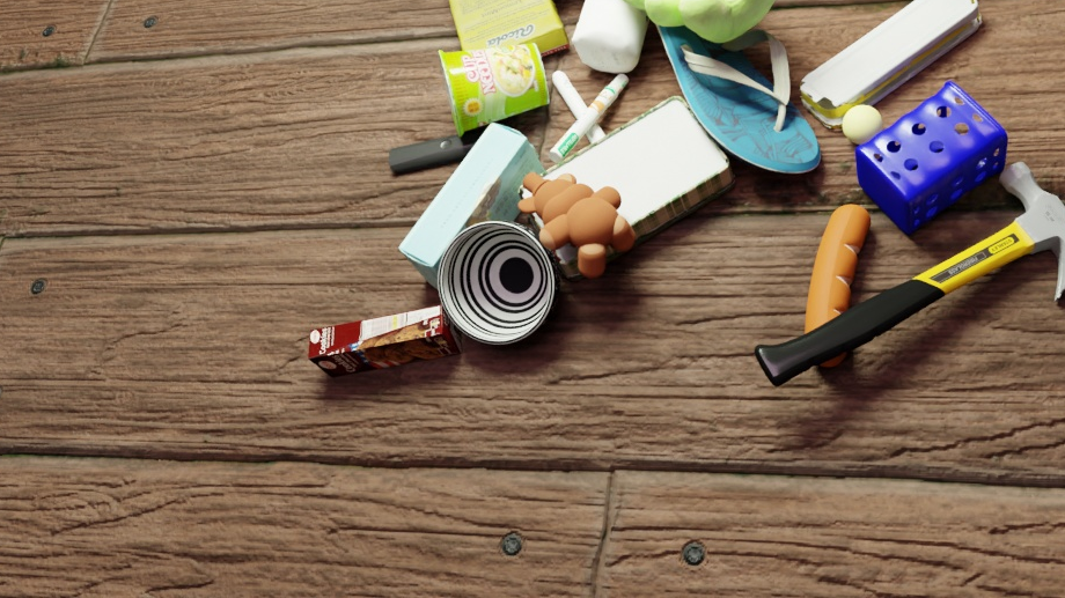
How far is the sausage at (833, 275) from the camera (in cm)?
99.3
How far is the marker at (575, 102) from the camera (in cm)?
118.2
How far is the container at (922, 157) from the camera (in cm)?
101.2
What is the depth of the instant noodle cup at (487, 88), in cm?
118.4
